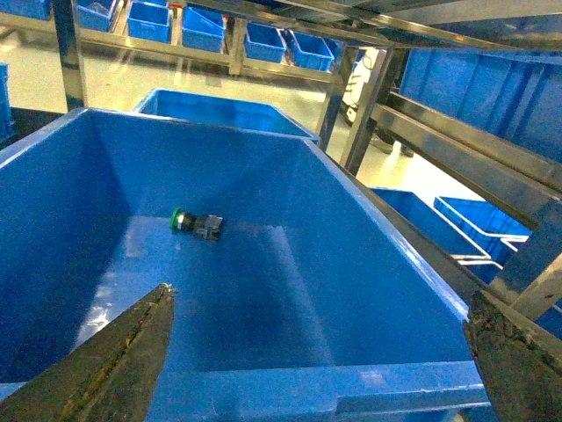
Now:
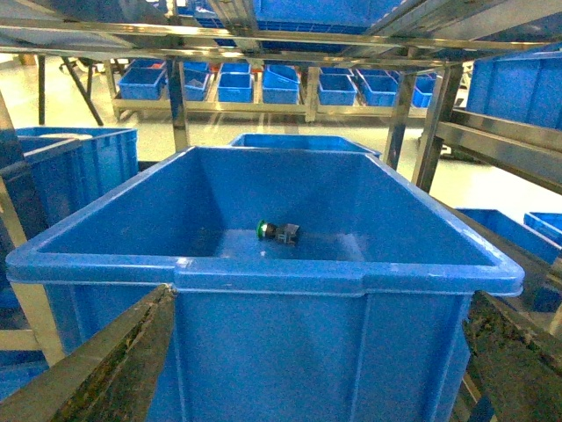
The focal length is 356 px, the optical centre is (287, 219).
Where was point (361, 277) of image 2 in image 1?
[334, 406]
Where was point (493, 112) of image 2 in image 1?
[425, 99]
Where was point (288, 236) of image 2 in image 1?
[209, 230]
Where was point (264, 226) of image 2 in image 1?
[180, 217]
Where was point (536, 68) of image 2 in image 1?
[474, 62]
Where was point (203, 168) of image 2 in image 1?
[101, 139]
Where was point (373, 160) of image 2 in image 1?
[313, 149]
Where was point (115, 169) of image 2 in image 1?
out of view
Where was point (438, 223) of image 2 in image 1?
[400, 264]
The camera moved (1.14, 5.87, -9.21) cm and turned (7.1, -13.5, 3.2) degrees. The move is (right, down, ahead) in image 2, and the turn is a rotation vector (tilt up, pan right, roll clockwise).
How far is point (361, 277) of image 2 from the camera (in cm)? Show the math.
Same point in image 1: (334, 406)
Lens distortion: small
Without the rotation = (334, 406) rotated by (-7.1, 13.5, -3.2) degrees = (445, 477)
Shift in y = 477 - 277 = 200 px
Pixels from centre = 477 - 219 = 258 px
Depth = (focal length * move down - pixels from centre * move ahead) / shift = (356 * 5.87 - 258 * (-9.21)) / 200 = (2089.72 - (-2376.18)) / 200 = 4465.9 / 200 = 22.3 cm
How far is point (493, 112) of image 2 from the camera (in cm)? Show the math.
Same point in image 1: (425, 99)
Lens distortion: small
Without the rotation = (425, 99) rotated by (-7.1, 13.5, -3.2) degrees = (519, 124)
Shift in x = 519 - 493 = 26 px
Pixels from centre = 519 - 287 = 232 px
Depth = (focal length * move right - pixels from centre * move ahead) / shift = (356 * 1.14 - 232 * (-9.21)) / 26 = (405.84 - (-2136.72)) / 26 = 2542.56 / 26 = 97.8 cm
